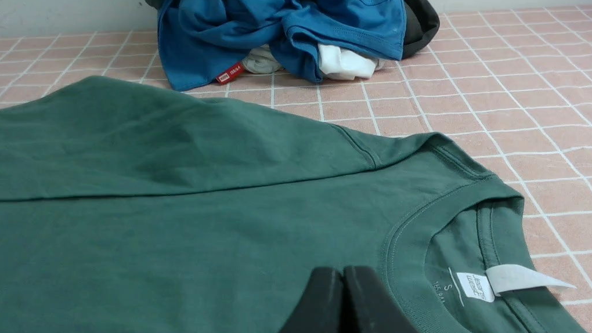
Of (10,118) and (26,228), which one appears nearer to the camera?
(26,228)

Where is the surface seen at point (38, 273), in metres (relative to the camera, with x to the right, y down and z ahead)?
(-0.167, 0.070, 0.353)

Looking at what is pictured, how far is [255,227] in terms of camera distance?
14.94 inches

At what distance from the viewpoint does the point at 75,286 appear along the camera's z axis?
1.120 feet

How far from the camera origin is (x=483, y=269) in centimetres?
32.7

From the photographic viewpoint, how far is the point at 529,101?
518mm

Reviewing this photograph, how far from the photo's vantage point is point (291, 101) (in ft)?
1.790

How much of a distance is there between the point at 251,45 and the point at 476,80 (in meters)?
0.246

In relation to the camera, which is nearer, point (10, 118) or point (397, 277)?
point (397, 277)

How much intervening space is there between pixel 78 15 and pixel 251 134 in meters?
0.434

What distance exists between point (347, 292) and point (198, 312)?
0.775 feet

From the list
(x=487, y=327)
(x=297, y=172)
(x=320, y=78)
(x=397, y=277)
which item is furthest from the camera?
(x=320, y=78)

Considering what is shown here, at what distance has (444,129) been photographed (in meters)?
0.482

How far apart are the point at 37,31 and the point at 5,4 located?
0.049 meters

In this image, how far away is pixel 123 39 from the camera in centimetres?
71.8

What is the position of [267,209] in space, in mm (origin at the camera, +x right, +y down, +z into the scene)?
(-21, 32, 395)

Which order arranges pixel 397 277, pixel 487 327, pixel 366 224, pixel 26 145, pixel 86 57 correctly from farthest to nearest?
pixel 86 57 > pixel 26 145 > pixel 366 224 > pixel 397 277 > pixel 487 327

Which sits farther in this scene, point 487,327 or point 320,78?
point 320,78

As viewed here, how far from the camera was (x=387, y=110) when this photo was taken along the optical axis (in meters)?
0.518

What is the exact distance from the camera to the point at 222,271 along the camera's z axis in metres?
0.345

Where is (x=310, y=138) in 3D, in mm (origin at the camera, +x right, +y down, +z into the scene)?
(13, -24, 460)

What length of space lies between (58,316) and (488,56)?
1.707ft

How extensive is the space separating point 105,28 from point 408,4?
1.388ft
